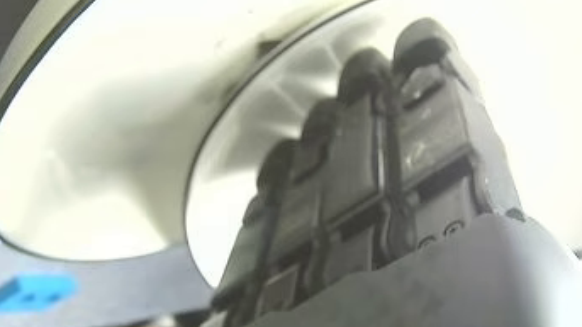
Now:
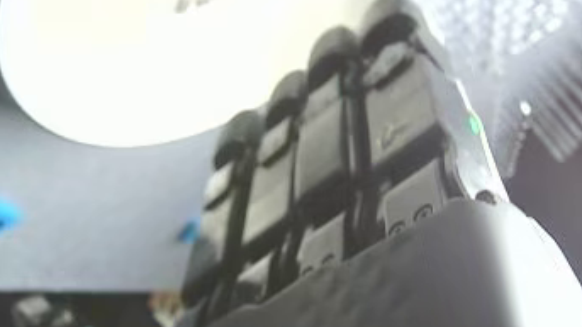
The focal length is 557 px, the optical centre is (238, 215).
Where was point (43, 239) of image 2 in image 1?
[104, 292]
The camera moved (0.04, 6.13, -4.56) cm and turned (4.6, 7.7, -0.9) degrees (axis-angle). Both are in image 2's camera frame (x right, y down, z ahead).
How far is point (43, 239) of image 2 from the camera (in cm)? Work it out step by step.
Same point in image 1: (104, 292)
Lens distortion: small
Corrected for the turn = (104, 292) rotated by (-4.6, -7.7, 0.9) degrees = (17, 340)
Parallax in y = 340 - 239 = 101 px
Pixels from centre = 340 - 215 = 125 px
Depth = (focal length * move down - pixels from centre * move ahead) / parallax = (557 * 6.13 - 125 * (-4.56)) / 101 = (3414.41 - (-570)) / 101 = 3984.41 / 101 = 39.4 cm
